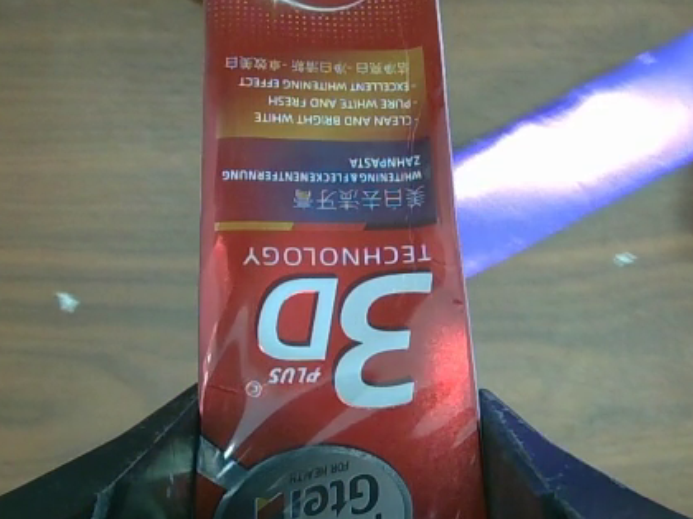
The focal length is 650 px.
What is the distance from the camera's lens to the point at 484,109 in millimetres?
264

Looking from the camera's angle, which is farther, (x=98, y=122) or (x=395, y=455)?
(x=98, y=122)

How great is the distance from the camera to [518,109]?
10.37 inches

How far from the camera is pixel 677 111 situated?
21.6 centimetres

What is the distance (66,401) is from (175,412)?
0.179 metres

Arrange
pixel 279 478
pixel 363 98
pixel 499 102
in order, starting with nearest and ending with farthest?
pixel 279 478 → pixel 363 98 → pixel 499 102

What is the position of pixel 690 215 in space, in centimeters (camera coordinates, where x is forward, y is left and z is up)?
(26.5, -14.6, 1.9)

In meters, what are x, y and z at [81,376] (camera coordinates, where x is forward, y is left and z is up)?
(0.272, 0.111, -0.049)

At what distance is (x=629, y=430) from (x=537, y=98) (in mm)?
148

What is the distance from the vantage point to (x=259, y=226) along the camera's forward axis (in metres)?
0.132

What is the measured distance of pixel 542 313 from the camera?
0.268 metres

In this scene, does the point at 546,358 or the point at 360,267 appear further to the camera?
the point at 546,358

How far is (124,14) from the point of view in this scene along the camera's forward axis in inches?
10.40

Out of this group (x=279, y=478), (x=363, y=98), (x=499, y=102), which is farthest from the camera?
(x=499, y=102)

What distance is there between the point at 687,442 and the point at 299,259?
22.7cm

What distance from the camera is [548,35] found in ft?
0.859

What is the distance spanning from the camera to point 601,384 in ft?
0.883

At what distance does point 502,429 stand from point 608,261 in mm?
180

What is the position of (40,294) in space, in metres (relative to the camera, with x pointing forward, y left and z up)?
(0.271, 0.126, -0.015)

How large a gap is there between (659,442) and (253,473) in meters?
0.223

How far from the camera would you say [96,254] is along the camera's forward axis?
0.269 metres

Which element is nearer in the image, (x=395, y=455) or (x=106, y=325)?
(x=395, y=455)

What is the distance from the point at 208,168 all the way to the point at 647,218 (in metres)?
0.202
